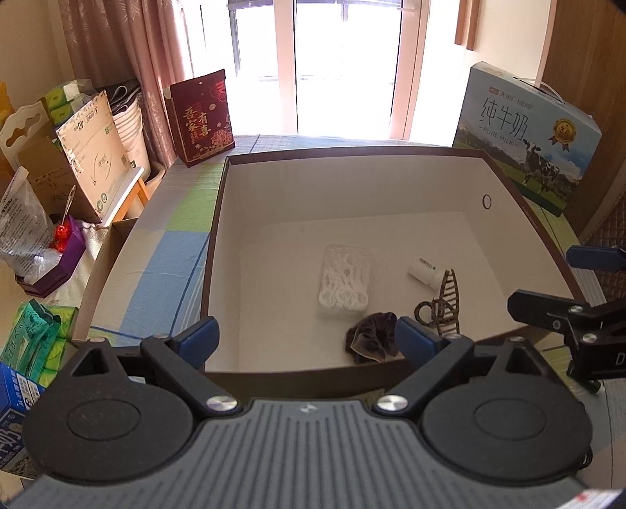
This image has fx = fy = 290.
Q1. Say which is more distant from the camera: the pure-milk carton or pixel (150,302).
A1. pure-milk carton

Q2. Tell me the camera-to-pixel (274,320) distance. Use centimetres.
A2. 31.1

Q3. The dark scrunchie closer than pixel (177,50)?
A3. yes

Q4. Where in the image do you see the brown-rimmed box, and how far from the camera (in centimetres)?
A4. (352,151), 32.8 centimetres

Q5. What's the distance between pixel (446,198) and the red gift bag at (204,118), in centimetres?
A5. 41.8

